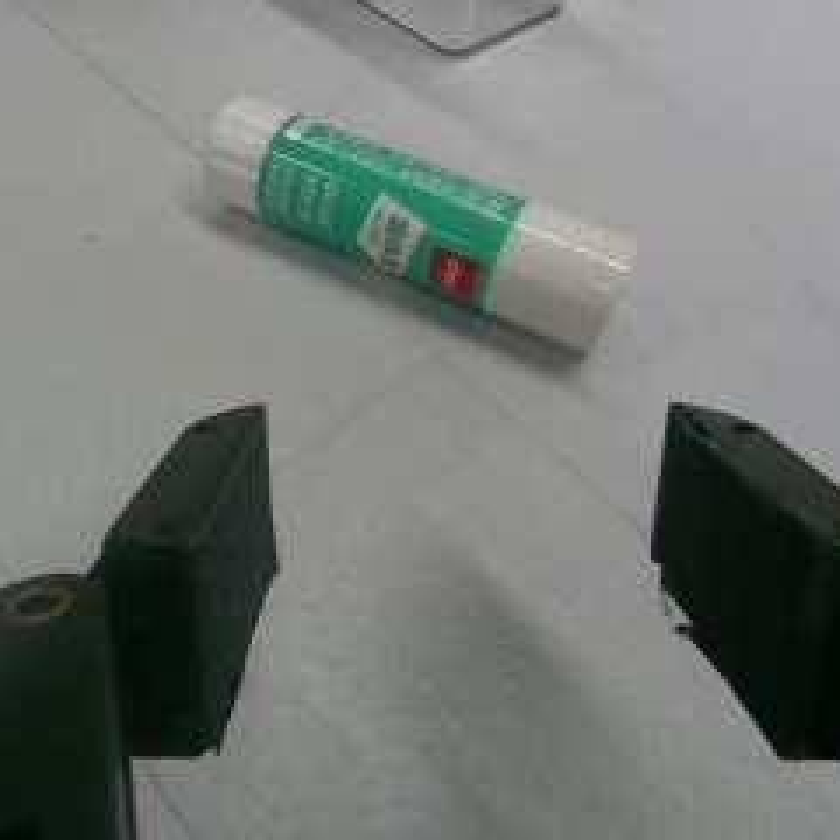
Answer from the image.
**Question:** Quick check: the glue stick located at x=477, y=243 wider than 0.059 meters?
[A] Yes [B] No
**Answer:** [B] No

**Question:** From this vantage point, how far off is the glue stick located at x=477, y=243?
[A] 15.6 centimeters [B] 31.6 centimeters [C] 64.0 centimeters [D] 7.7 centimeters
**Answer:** [A] 15.6 centimeters

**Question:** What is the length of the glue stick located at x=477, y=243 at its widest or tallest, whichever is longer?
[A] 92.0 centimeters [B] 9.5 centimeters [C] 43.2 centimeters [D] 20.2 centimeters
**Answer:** [B] 9.5 centimeters

